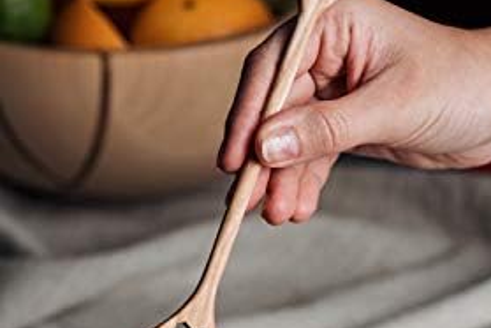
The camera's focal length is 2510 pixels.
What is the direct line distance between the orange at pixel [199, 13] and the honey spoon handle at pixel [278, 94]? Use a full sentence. The 3D distance between the orange at pixel [199, 13] and the honey spoon handle at pixel [278, 94] comes to 30.4 cm.
